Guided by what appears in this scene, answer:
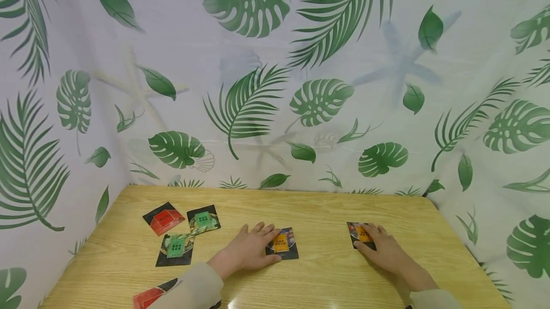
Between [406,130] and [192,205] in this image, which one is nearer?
[406,130]

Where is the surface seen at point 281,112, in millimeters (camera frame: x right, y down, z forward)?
(33, -111, 539)

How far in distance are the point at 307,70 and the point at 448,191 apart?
58.9 cm

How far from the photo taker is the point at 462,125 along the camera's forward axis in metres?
0.554

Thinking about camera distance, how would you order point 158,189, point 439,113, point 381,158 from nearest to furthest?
point 439,113, point 381,158, point 158,189

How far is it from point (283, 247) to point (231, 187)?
0.268 m

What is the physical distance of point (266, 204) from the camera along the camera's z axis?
0.678m

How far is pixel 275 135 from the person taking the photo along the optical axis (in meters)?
0.584

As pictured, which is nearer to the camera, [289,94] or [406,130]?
[289,94]

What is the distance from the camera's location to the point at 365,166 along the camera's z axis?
0.652 metres

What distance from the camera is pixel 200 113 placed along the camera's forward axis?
0.543 meters

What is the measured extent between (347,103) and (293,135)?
0.157 meters

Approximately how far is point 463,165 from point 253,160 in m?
0.580

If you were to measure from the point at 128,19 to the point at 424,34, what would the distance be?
0.557 meters

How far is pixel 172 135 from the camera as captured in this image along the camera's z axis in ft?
1.908

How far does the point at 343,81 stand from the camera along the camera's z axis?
49.2 centimetres

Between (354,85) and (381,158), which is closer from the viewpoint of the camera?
(354,85)

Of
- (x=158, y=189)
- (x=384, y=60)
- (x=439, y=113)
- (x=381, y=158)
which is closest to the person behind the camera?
(x=384, y=60)

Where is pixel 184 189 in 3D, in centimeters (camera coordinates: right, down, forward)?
(-26.9, 12.7, 71.9)

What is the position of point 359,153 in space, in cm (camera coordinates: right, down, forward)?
(25.5, -0.1, 62.0)

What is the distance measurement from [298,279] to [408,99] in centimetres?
52.9

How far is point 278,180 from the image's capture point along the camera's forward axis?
0.707 metres

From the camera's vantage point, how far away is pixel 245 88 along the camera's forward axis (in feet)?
1.634
